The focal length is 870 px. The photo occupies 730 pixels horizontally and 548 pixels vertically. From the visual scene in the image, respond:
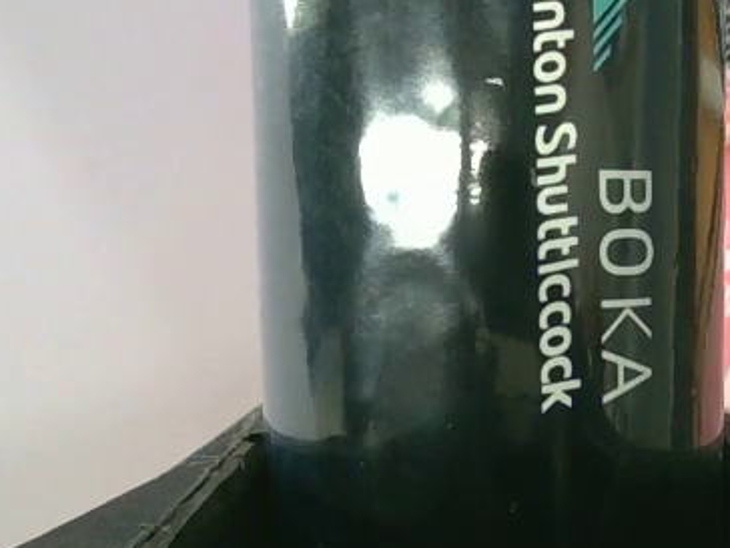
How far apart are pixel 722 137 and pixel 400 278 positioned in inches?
1.89

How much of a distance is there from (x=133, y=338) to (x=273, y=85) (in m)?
0.610

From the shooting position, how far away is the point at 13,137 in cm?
66.9

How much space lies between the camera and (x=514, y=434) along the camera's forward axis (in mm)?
97

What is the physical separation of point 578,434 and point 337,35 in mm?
54

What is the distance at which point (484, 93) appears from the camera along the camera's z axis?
9.7cm

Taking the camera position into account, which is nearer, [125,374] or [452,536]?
[452,536]

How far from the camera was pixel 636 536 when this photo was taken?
99mm

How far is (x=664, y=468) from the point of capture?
0.101 m

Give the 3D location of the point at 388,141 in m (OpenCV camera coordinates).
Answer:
(0.003, -0.015, 0.100)

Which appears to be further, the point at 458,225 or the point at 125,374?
the point at 125,374

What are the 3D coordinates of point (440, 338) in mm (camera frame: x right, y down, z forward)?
(9, 7, 98)

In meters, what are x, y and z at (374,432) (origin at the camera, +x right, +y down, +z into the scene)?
(0.001, 0.019, 0.102)

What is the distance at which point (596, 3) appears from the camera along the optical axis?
96 mm

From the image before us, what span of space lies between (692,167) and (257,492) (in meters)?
0.073

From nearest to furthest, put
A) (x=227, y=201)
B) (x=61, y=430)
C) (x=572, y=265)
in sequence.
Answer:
1. (x=572, y=265)
2. (x=61, y=430)
3. (x=227, y=201)

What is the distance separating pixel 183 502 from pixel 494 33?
0.211ft

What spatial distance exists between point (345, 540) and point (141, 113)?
0.643m

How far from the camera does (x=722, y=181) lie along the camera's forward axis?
0.111 m

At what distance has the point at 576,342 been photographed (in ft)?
0.317

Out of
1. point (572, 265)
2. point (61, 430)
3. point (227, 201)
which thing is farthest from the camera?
point (227, 201)

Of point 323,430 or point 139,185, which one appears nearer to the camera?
point 323,430

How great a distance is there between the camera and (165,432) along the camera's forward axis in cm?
70.3
